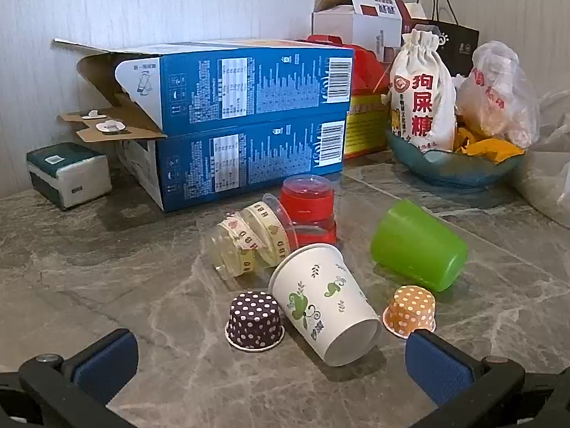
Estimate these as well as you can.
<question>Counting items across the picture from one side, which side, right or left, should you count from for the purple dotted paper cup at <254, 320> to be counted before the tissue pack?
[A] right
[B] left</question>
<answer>A</answer>
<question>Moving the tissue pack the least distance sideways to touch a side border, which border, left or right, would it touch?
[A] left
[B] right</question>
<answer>A</answer>
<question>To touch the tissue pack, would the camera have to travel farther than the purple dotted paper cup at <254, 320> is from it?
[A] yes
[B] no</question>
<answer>A</answer>
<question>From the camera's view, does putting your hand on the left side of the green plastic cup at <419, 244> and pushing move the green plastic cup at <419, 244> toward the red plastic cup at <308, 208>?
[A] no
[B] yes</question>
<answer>A</answer>
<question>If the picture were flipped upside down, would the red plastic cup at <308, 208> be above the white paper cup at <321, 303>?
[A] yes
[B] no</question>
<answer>B</answer>
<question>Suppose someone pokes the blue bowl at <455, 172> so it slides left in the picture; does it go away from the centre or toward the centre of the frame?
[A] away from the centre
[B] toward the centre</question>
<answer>B</answer>
